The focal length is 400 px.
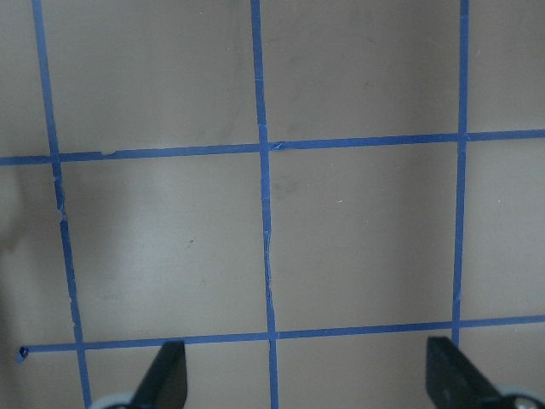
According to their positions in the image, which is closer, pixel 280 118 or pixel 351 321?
pixel 280 118

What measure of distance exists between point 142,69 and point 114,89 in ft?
0.129

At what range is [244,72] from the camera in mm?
451

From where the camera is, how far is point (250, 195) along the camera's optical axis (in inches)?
18.69

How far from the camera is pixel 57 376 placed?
0.508 m

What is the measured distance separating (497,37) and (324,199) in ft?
0.890

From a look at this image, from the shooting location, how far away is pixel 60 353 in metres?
0.502

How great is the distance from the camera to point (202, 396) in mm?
518

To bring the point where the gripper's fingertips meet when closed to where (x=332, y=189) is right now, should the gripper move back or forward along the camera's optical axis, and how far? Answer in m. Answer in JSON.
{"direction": "forward", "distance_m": 0.316}

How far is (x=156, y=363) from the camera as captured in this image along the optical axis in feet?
0.419

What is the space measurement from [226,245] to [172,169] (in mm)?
111

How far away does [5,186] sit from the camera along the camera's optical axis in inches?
18.25

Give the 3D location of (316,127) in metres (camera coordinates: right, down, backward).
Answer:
(0.050, -0.092, -0.463)

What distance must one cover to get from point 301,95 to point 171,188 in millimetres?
188

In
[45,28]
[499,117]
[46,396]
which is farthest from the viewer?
[46,396]

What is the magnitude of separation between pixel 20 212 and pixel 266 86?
1.075 ft

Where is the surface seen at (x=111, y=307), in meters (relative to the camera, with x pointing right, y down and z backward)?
(-0.203, 0.127, -0.493)

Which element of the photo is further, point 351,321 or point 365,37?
point 351,321

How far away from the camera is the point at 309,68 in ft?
1.482

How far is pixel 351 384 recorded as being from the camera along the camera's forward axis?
52.1cm

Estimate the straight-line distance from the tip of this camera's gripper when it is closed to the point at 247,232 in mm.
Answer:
326

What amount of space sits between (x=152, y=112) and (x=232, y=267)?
0.206 metres

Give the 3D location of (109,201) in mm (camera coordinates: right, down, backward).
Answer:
(-196, -5, -471)

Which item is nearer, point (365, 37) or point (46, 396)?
point (365, 37)

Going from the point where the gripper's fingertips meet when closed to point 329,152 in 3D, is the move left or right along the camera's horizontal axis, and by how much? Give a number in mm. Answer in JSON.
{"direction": "right", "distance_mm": 54}

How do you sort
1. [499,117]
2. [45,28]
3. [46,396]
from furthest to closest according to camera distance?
[46,396] → [499,117] → [45,28]

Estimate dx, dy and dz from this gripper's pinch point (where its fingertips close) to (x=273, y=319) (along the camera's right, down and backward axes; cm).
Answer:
(-1.2, 8.7, -34.2)
